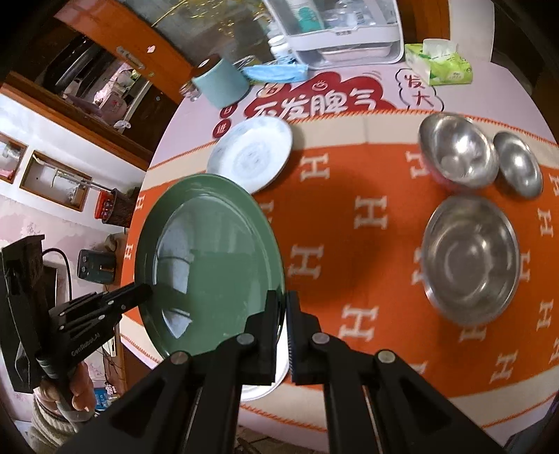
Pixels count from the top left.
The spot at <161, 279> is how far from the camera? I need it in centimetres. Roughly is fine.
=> 17
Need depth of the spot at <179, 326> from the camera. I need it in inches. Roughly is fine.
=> 6
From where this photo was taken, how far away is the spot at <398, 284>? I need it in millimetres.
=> 238
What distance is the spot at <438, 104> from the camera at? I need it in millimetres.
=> 252
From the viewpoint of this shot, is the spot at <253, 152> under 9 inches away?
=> no
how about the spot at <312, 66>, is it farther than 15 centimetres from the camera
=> yes
